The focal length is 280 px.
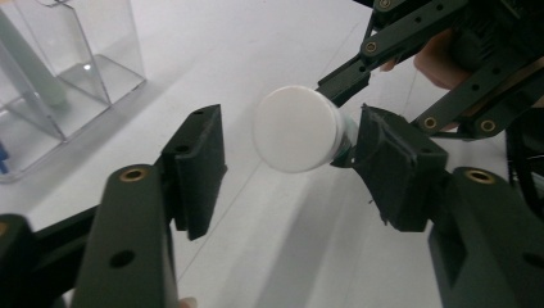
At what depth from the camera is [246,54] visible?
0.961 feet

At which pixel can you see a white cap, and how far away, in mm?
(295, 128), 96 mm

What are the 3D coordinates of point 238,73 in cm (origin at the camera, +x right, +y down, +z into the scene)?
(-3.3, -7.9, 27.2)

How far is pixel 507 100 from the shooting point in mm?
119

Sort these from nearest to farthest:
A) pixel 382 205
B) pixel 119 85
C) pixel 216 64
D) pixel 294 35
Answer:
pixel 382 205, pixel 119 85, pixel 216 64, pixel 294 35

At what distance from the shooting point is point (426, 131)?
0.412 ft

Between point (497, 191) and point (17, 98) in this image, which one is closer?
point (497, 191)

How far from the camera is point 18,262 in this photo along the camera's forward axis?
57mm

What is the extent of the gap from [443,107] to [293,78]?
0.585 ft

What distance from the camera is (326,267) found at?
0.179m

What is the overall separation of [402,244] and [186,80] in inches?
8.78

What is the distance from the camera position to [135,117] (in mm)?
219

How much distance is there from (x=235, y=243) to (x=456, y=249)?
0.131m

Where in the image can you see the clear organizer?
(69, 71)

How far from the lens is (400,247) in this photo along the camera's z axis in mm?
197

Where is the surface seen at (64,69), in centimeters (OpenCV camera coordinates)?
(-12.8, -5.2, 17.0)

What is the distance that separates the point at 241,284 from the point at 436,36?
0.189 meters

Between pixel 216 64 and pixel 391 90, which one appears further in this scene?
pixel 391 90

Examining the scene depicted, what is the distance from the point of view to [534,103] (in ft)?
0.380
